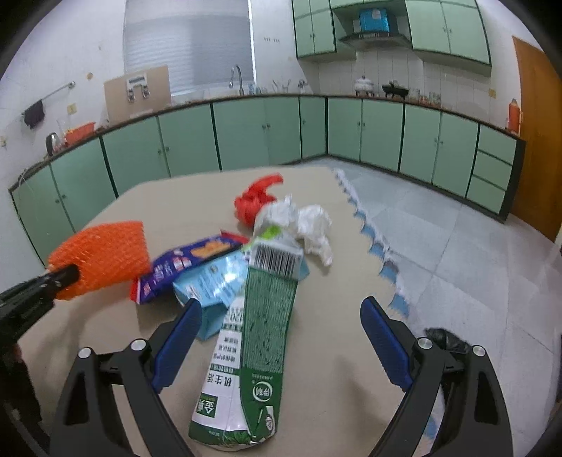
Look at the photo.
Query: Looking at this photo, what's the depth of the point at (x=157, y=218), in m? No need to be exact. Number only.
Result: 0.3
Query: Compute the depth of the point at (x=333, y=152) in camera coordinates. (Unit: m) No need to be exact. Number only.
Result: 2.3
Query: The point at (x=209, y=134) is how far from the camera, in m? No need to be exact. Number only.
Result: 1.5
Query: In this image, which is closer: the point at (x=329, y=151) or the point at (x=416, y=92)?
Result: point at (x=416, y=92)
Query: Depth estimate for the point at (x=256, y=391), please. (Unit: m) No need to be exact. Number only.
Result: 0.1
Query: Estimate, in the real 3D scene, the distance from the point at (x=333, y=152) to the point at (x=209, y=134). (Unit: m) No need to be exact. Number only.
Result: 1.5
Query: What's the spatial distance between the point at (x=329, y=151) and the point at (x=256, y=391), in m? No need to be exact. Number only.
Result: 2.6
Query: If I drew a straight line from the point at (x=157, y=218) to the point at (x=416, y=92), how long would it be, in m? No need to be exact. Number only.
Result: 2.2
